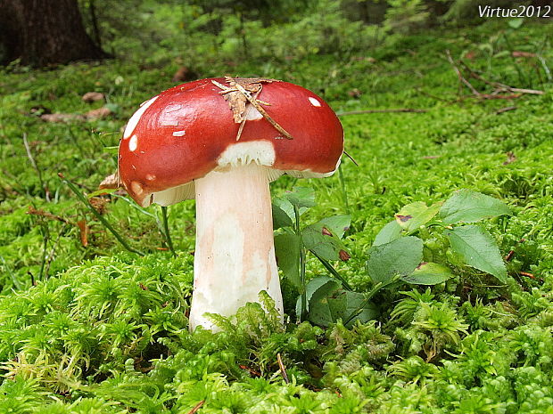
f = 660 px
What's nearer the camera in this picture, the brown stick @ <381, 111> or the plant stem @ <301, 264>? The plant stem.
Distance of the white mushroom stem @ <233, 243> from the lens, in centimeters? ~23.9cm.
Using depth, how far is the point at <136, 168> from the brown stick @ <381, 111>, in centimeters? ~42.2cm.
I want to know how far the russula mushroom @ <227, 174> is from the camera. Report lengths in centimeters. ~23.6cm.
